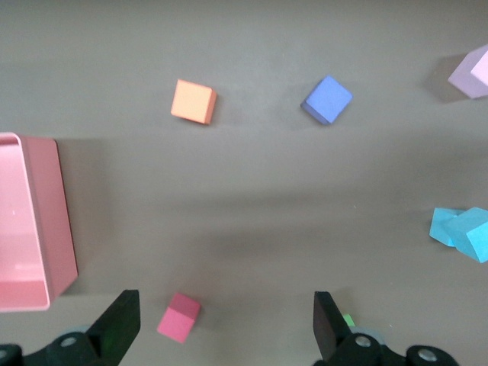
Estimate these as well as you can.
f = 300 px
1. If the photo were read like a map with north at the top, which of the blue block seen at column 443, row 215 or the pink block seen at column 178, row 319 would be further north?
the blue block
2. Would the claim 'the blue block seen at column 443, row 215 sits to the left of the pink block seen at column 178, row 319 from the camera's view' be a mistake?
yes
3. If you stood behind the camera looking the way it points, which hand would be on the side of the blue block seen at column 443, row 215: right or left?
right
